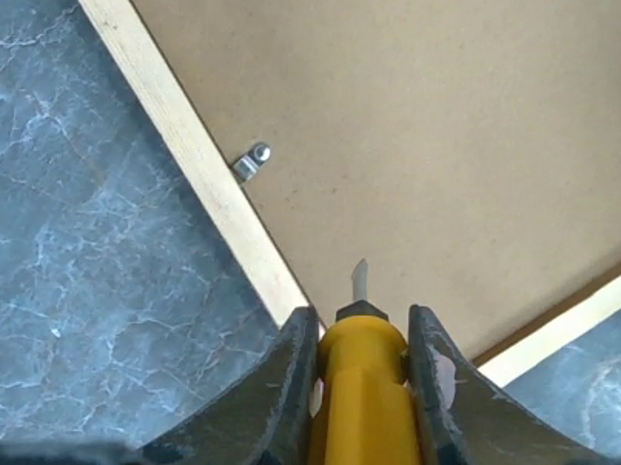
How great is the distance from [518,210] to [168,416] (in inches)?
6.73

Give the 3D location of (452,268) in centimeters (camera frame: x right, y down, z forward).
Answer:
(6.1, 1.5, 28.0)

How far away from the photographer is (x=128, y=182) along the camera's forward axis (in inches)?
10.35

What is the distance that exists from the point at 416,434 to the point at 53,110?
0.709 feet

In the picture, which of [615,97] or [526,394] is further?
[526,394]

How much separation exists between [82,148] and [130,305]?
63mm

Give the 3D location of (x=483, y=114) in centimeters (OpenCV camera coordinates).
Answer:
(7.2, -4.9, 27.1)

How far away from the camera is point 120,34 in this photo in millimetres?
239

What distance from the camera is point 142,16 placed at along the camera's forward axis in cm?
24.5

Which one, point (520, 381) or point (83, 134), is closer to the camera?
point (83, 134)

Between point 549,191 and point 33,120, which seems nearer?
point 33,120

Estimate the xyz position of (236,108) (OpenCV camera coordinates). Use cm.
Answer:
(-2.7, -4.7, 25.5)

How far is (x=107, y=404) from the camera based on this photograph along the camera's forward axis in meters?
0.28

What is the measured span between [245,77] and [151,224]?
0.222 ft

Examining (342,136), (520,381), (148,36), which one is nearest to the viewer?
(148,36)

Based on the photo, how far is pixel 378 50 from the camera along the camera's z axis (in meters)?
0.26

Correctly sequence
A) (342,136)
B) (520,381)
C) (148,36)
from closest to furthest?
1. (148,36)
2. (342,136)
3. (520,381)

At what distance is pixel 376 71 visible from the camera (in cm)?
26.1

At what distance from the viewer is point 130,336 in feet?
0.89

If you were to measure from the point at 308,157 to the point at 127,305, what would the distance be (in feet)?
0.30

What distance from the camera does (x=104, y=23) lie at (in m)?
0.24

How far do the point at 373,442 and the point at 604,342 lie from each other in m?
0.27

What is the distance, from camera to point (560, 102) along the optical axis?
0.904 ft
